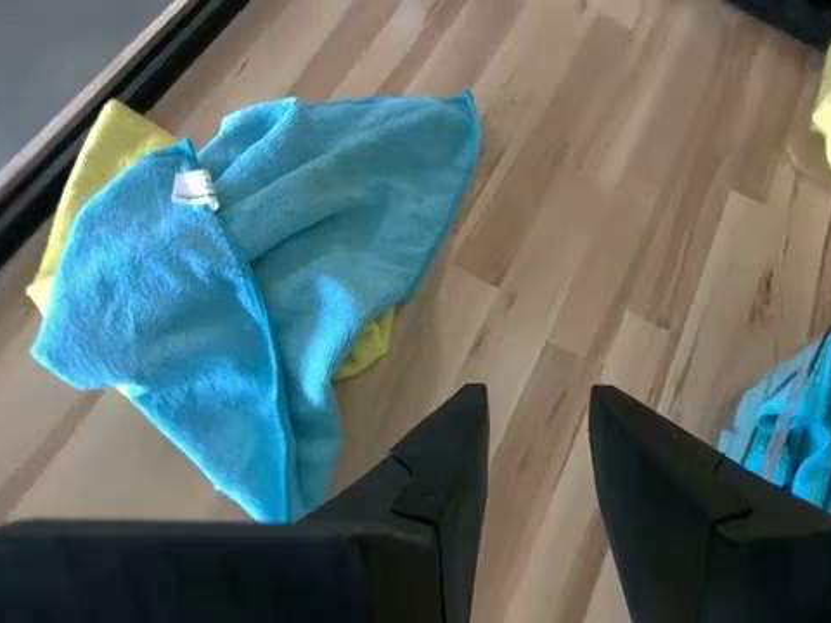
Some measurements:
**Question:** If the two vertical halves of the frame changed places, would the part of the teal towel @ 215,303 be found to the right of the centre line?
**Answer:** yes

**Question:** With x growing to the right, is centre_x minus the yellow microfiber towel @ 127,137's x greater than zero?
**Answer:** yes

